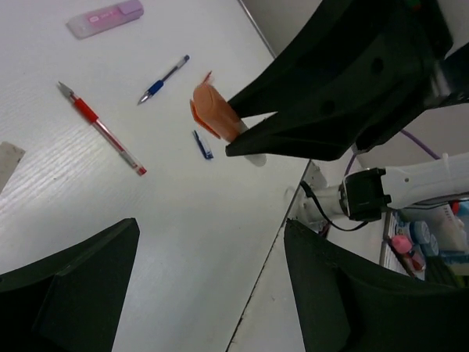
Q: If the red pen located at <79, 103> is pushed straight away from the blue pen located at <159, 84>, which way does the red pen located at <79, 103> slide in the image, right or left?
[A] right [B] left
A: [B] left
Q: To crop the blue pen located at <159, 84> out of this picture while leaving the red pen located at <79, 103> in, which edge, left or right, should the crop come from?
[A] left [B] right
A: [B] right
